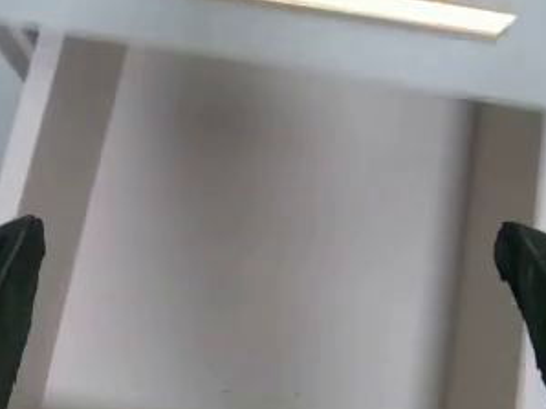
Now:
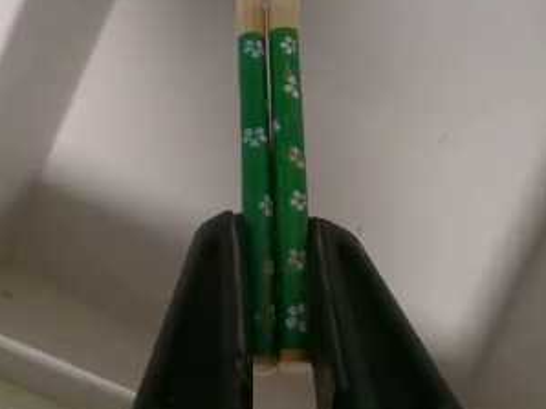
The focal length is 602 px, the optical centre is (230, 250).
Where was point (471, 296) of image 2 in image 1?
out of view
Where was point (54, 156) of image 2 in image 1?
[49, 392]
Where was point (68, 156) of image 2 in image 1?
[65, 391]
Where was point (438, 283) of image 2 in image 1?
out of view
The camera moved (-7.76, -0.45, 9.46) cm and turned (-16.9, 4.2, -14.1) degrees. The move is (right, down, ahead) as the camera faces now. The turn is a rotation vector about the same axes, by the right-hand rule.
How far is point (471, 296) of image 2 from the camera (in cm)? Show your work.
Match in image 1: out of view, so can't triangulate
Estimated depth ≈ 41.6 cm
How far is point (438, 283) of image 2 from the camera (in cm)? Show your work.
Match in image 1: out of view, so can't triangulate
Estimated depth ≈ 41.4 cm
